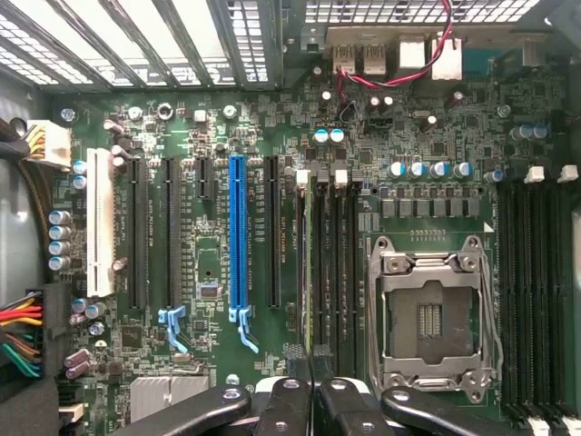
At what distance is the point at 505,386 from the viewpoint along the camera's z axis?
0.218 meters

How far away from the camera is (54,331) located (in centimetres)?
19.8

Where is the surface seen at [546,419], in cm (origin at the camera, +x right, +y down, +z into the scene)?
(15.3, 11.7, 21.1)

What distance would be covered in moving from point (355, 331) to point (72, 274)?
178 millimetres

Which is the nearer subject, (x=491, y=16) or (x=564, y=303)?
(x=491, y=16)

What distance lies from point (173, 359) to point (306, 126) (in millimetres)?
165

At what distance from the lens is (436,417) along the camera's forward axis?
0.082 metres

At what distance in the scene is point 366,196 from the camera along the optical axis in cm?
22.2

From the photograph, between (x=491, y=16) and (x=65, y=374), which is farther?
(x=65, y=374)

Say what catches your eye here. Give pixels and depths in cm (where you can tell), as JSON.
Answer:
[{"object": "CPU socket", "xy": [434, 312], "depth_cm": 21.9}, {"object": "blue slot strip", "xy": [238, 236], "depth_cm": 21.5}, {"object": "ram", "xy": [308, 272]}]

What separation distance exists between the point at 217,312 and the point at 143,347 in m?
0.051

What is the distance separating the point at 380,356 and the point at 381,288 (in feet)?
0.138

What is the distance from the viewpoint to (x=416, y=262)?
0.218 m

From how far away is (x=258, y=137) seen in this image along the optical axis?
8.77 inches

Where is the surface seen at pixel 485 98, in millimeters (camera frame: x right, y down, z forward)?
(124, -78, 224)

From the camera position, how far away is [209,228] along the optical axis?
221 mm

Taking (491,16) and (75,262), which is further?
(75,262)

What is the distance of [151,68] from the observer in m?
0.195
